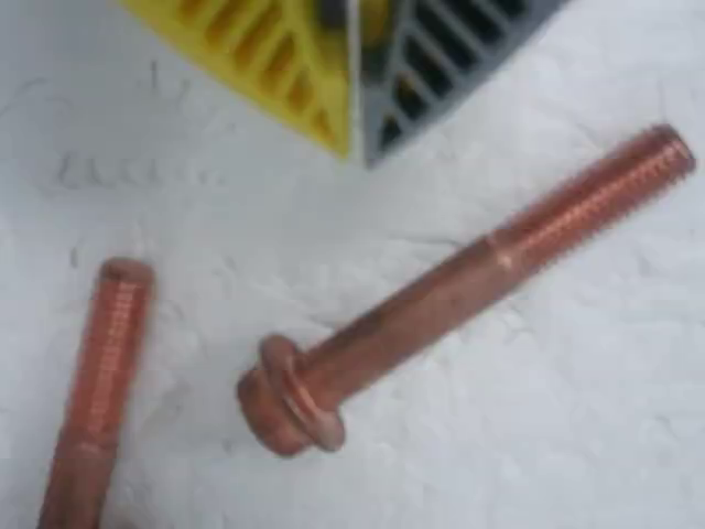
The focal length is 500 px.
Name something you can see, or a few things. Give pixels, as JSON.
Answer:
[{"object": "bolt", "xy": [441, 297]}]

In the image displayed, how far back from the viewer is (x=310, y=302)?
5.24 inches
